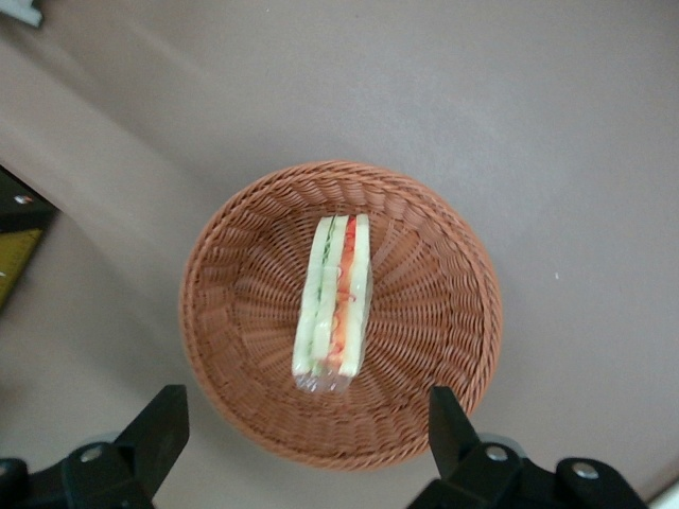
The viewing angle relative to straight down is 13°.
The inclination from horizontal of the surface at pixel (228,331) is 56°.
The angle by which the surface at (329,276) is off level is 47°.
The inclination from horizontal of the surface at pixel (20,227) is 90°.
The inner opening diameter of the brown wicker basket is 27.4 centimetres.
